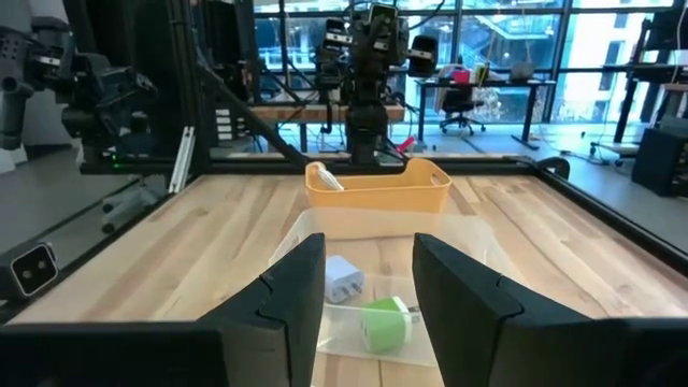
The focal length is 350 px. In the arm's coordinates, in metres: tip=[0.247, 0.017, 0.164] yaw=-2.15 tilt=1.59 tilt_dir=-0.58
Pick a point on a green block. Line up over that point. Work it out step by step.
Green block: at (384, 321)
Going straight down, the gripper lands: below the image
Offset right in the image ~ 0.017 m
Offset up in the image ~ 0.140 m
Image right, in the arm's axes = (cos(yaw), sin(yaw)) = (cos(-2.15), sin(-2.15)) = (-0.547, -0.837)
Image up, in the arm's axes = (-sin(yaw), cos(yaw)) = (0.837, -0.547)
Move = offset right * image right + offset up * image up = 0.017 * (-0.547, -0.837) + 0.140 * (0.837, -0.547) = (0.108, -0.091) m
New position = tip + move = (0.247, 0.017) + (0.108, -0.091) = (0.355, -0.074) m
Length of the move = sqrt(0.108**2 + (-0.091)**2) = 0.141 m
Lined up already (within 0.02 m)? 0.141 >= 0.02, so no
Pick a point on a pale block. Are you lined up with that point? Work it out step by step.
Pale block: at (344, 282)
Going straight down, the gripper lands: below the image
Offset right in the image ~ -0.016 m
Offset up in the image ~ 0.211 m
Image right, in the arm's axes = (cos(yaw), sin(yaw)) = (cos(-2.15), sin(-2.15)) = (-0.547, -0.837)
Image up, in the arm's axes = (-sin(yaw), cos(yaw)) = (0.837, -0.547)
Move = offset right * image right + offset up * image up = -0.016 * (-0.547, -0.837) + 0.211 * (0.837, -0.547) = (0.185, -0.102) m
New position = tip + move = (0.247, 0.017) + (0.185, -0.102) = (0.432, -0.085) m
Length of the move = sqrt(0.185**2 + (-0.102)**2) = 0.211 m
Lined up (within 0.02 m)? 0.211 >= 0.02, so no
